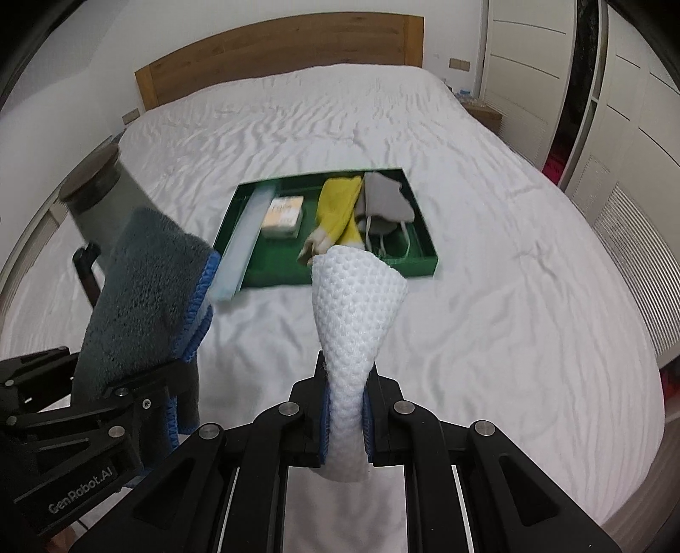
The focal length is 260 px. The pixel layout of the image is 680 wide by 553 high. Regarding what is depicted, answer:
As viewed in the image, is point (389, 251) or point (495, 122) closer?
point (389, 251)

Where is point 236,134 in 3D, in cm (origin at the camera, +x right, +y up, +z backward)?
(-38.9, 55.2, -75.0)

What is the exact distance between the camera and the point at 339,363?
0.305 ft

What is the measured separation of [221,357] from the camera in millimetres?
300

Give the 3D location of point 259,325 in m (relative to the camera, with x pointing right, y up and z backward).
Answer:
(-0.113, -0.042, -0.329)

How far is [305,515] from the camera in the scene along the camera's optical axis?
19.6 centimetres

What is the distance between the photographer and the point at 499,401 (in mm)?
265

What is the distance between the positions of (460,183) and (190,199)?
610mm

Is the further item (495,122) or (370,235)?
(495,122)

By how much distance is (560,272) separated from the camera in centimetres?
37.7

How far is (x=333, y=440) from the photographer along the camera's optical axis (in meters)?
0.090

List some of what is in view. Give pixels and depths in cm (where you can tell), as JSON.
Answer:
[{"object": "white waffle-textured cloth", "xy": [355, 306], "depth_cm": 9.9}, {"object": "long pale blue translucent case", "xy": [242, 246], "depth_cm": 37.6}, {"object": "yellow rubber glove", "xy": [340, 204], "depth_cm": 41.8}, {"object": "wooden headboard", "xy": [276, 46]}]

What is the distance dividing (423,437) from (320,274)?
0.073 metres

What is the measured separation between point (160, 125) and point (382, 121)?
3.505 feet

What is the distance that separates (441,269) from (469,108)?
1.475 meters

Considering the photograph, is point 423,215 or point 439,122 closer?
point 423,215

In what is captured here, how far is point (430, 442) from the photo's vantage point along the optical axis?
0.202ft

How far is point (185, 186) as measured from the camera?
1.814ft
